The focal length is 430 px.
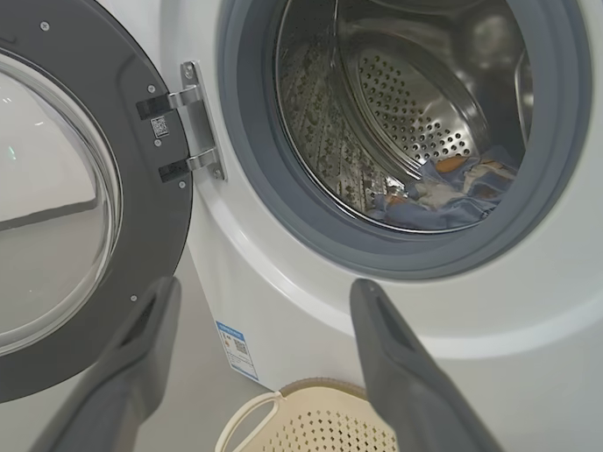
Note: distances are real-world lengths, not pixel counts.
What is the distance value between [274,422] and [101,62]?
46.2 centimetres

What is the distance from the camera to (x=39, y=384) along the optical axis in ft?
1.51

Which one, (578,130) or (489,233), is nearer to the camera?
(578,130)

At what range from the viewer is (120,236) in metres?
0.47

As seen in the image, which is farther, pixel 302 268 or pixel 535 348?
pixel 302 268

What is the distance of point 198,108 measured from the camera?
1.642ft

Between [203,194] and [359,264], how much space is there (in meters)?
0.23

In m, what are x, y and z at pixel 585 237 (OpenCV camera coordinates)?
(0.201, 0.009, 0.328)

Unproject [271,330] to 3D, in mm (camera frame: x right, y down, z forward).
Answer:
(-45, 150, 605)

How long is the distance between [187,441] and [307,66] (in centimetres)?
64.2

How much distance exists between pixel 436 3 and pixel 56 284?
0.64m

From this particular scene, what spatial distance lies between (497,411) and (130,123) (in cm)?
47.2

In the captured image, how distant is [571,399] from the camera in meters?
0.37

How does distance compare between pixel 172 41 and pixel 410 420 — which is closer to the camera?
pixel 410 420

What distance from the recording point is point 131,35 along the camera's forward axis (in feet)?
1.47

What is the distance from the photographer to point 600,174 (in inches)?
12.01

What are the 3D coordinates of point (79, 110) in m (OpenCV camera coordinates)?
(-0.224, -0.116, 0.416)

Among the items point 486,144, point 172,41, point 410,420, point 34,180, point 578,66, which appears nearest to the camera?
point 410,420

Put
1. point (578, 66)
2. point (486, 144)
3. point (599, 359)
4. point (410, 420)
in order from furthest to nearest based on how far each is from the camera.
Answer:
point (486, 144)
point (599, 359)
point (578, 66)
point (410, 420)

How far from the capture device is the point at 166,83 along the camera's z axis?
50.1cm

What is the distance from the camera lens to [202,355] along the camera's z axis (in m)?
0.83

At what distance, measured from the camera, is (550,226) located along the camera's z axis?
1.114ft

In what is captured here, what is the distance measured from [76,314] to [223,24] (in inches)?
13.87
